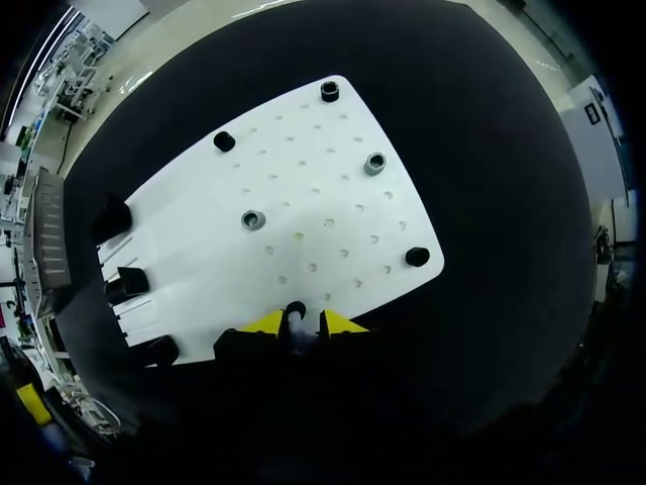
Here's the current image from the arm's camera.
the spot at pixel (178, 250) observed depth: 13.6 cm
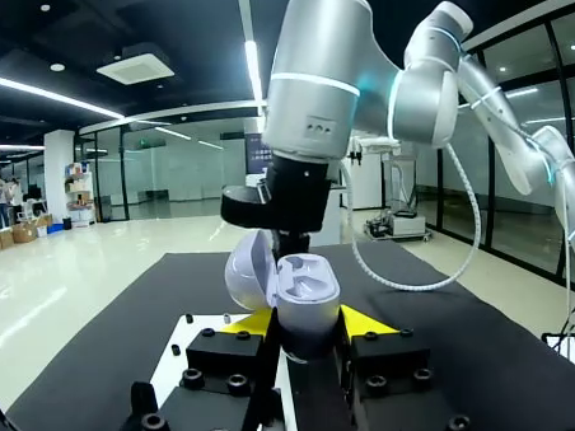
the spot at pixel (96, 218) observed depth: 492.4 cm
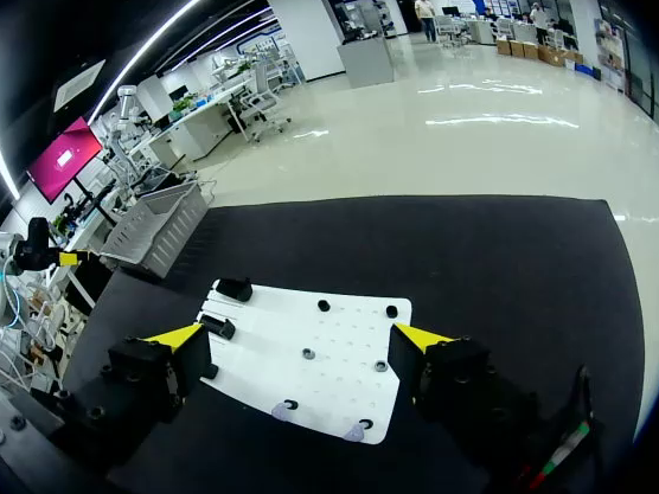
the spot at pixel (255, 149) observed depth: 279.6 cm
